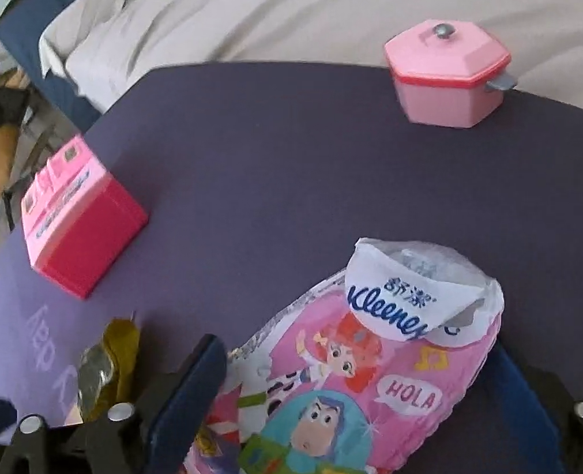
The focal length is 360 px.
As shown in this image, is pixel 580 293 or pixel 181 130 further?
pixel 181 130

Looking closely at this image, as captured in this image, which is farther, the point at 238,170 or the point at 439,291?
the point at 238,170

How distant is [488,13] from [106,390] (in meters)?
0.410

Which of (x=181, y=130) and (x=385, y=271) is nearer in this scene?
(x=385, y=271)

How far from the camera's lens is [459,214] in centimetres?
13.7

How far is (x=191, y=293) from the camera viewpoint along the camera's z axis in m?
0.166

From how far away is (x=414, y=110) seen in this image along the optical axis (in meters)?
0.170

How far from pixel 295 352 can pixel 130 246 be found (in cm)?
14.6

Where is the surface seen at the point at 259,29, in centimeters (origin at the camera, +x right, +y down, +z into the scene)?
(-5.2, -27.0, 41.1)

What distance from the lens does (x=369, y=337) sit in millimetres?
97

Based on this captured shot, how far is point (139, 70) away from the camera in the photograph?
0.642 m

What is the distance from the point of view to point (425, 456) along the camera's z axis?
3.70 inches

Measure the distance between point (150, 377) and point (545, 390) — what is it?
15.6 cm

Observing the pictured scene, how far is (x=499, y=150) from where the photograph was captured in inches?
5.80

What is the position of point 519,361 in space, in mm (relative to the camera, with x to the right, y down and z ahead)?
(62, 35, 80)

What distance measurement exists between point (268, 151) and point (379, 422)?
0.522 feet

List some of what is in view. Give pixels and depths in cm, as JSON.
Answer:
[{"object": "Kleenex pack", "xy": [353, 398], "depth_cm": 8.8}]

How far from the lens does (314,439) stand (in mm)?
86
